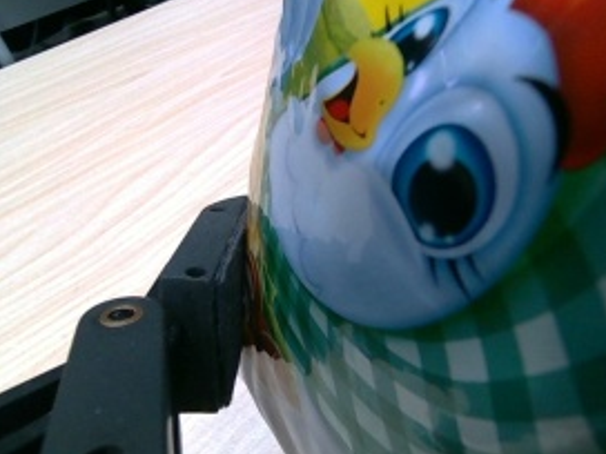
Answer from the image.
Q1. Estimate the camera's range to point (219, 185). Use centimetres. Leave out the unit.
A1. 29.2

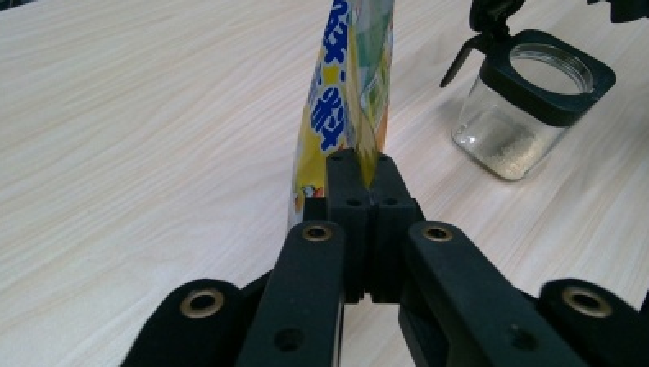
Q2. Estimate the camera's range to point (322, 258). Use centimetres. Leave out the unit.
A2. 6.9

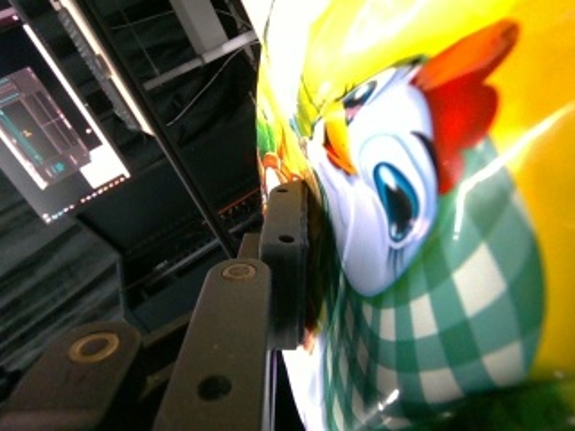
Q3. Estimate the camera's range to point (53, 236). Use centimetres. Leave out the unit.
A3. 205.0

